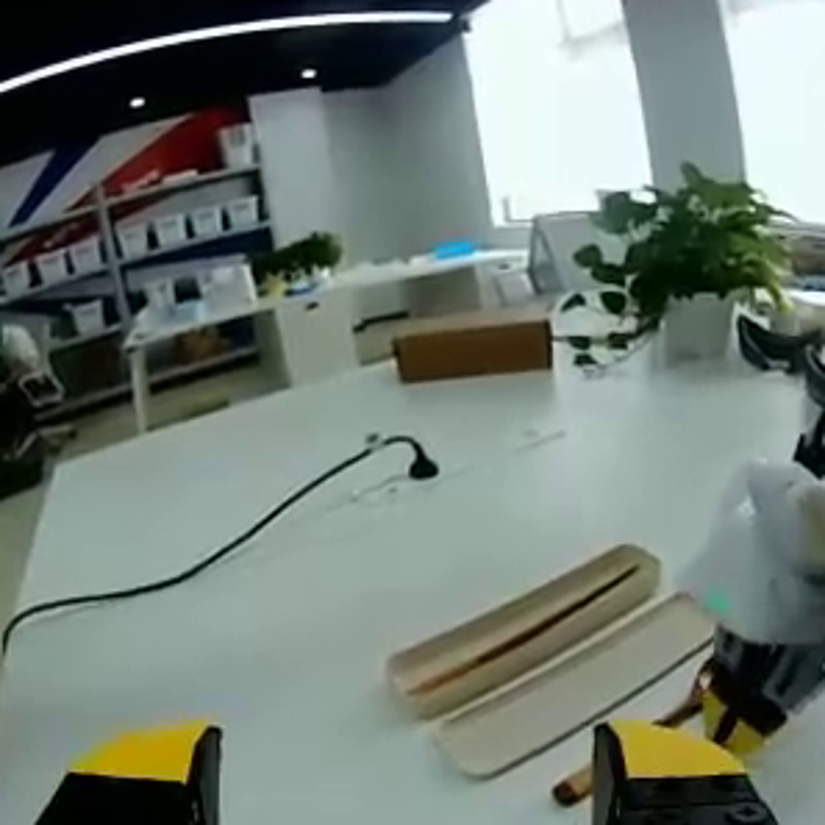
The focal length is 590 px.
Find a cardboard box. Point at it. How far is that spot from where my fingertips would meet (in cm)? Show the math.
Where the fingertips would meet: at (416, 687), depth ≈ 12.4 cm
Cardboard box: at (493, 340), depth ≈ 109.1 cm
Forward = object depth - fingertip depth = 109.1 - 12.4 = 96.7 cm
Right of the fingertips ≈ 12.5 cm
Down from the fingertips ≈ -27.8 cm
Straight-line distance = √(forward² + right² + down²) = √(96.7² + 12.5² + (-27.8)²) = 101.4 cm
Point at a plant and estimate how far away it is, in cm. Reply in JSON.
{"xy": [690, 243], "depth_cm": 95.0}
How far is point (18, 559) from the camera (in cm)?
243.9
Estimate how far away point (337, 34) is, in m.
4.477
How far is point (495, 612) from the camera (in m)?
0.439
